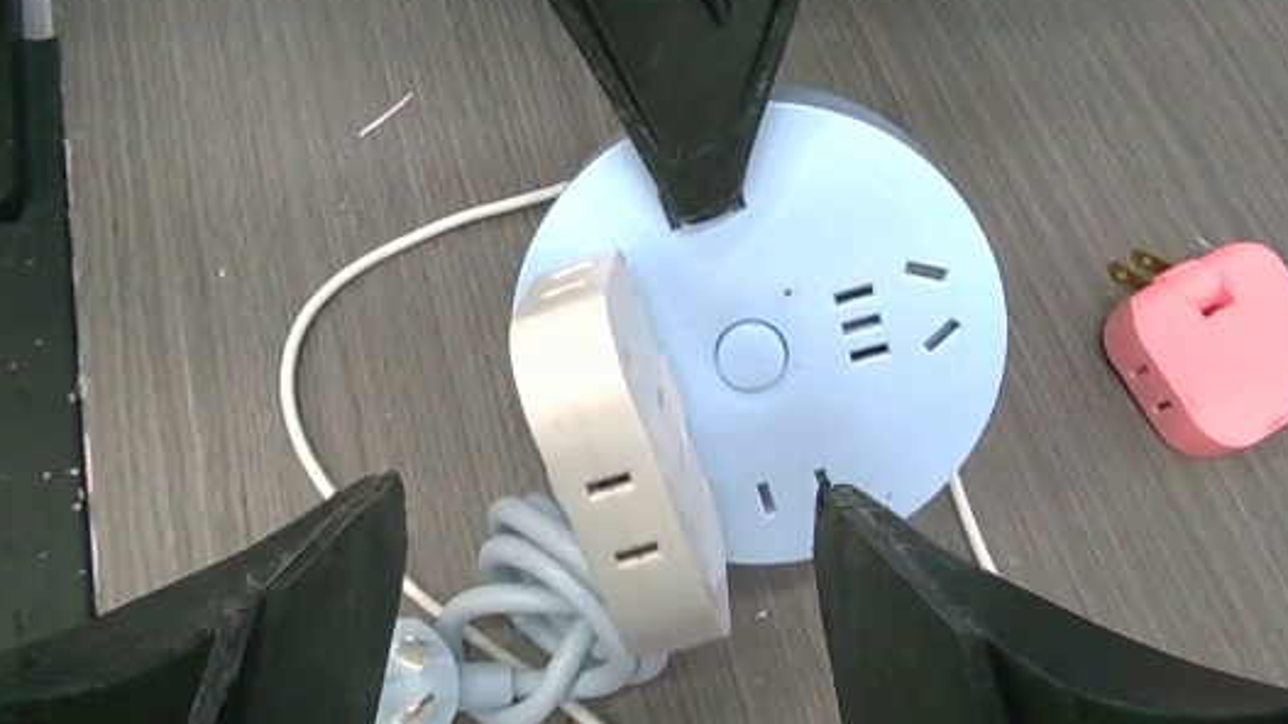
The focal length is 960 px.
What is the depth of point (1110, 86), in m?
0.357
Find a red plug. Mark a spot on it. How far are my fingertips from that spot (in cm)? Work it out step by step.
Where the fingertips would meet: pixel (604, 508), depth ≈ 14.9 cm
Red plug: pixel (1223, 350), depth ≈ 29.2 cm
Forward = object depth − fingertip depth = 29.2 − 14.9 = 14.3 cm
Right of the fingertips ≈ 18.8 cm
Down from the fingertips ≈ -3.1 cm
Total distance = √(forward² + right² + down²) = √(14.3² + 18.8² + (-3.1)²) = 23.8 cm
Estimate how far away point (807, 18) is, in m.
0.354
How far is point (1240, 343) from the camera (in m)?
0.294
